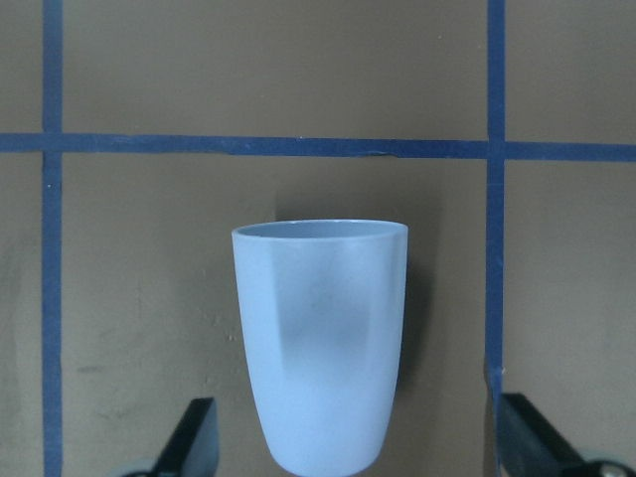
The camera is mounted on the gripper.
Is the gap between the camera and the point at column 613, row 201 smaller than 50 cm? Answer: yes
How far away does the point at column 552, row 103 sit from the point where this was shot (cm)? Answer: 25.3 cm
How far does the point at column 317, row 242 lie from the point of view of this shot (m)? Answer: 0.177 m
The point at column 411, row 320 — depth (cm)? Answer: 25.1 cm
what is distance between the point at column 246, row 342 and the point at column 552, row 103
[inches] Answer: 8.1 in
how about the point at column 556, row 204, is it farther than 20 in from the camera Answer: no
